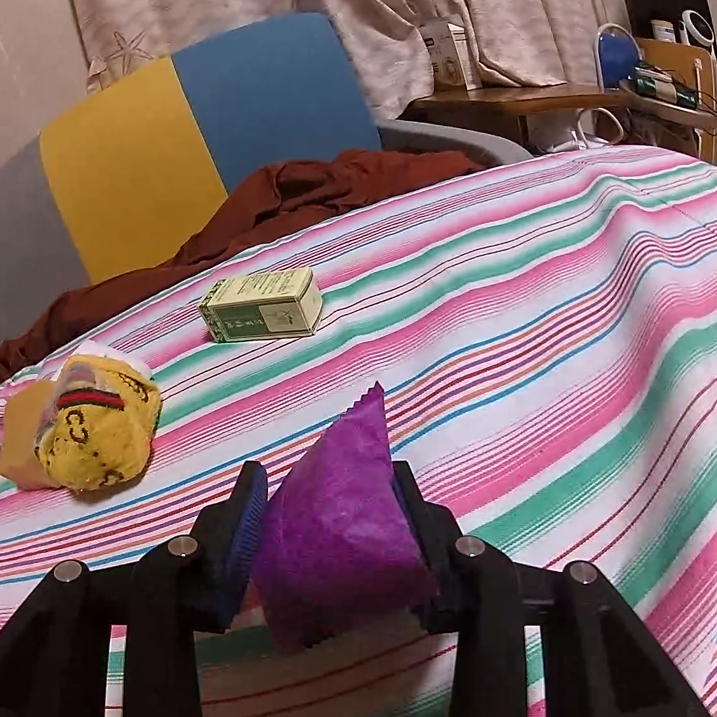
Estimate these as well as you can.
Input: Between the striped tablecloth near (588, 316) and the purple packet, which is further from where the shot was taken?
Output: the striped tablecloth
Input: what length is the green box
Give it in centimetres.
Output: 7.7 cm
Input: Estimate the camera's range to the rust-brown cloth. Give it in centimetres.
Output: 50.4 cm
Input: which is deeper the tan block or the yellow patterned pouch
Output: the tan block
